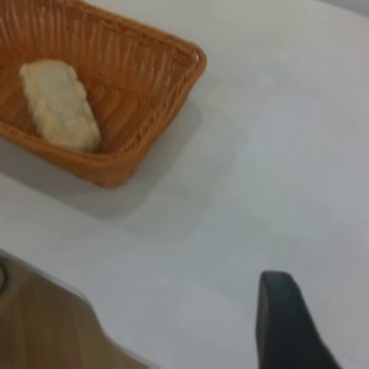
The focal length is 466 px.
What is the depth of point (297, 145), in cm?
54.9
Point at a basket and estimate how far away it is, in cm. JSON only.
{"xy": [142, 91], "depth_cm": 56.6}
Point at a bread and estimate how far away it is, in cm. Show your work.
Location: (59, 104)
Edges: (31, 116), (86, 97)
Span in the image = √((86 - 31)² + (116 - 97)²) = 58 px
Real span ≈ 6.3 cm
Distance from the camera = focal length × real span / span in the image = 466 × 6.3 / 58 = 50.6 cm
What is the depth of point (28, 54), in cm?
60.7
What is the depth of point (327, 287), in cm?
45.4
